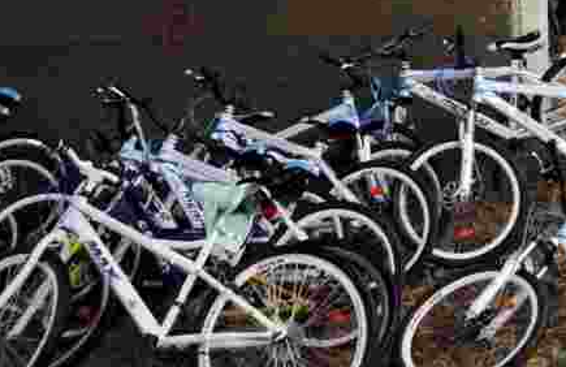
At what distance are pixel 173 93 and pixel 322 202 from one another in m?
2.15

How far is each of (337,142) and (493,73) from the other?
43.1 inches

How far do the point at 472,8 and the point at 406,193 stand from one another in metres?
1.63

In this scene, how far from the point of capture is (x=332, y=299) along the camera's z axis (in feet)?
14.6

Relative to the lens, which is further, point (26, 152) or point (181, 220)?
point (26, 152)

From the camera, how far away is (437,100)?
5.84m

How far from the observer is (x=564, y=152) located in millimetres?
5779

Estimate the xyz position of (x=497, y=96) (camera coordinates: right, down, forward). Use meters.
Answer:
(1.29, -0.52, 5.84)

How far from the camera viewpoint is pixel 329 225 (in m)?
4.92

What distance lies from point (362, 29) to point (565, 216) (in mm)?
2594

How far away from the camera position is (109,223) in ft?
15.0

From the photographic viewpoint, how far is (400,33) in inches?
258

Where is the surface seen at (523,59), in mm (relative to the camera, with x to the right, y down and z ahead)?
(1497, -772, 6028)

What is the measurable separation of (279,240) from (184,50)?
233cm

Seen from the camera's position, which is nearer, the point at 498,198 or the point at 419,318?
the point at 419,318

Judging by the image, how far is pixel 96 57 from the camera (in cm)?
684

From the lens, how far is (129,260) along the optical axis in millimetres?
5046

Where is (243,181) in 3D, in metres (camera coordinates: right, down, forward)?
(-0.17, -0.01, 4.54)

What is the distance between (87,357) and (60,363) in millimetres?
227

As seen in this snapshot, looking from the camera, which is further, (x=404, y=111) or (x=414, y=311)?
(x=404, y=111)

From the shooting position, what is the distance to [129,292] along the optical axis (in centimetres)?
448
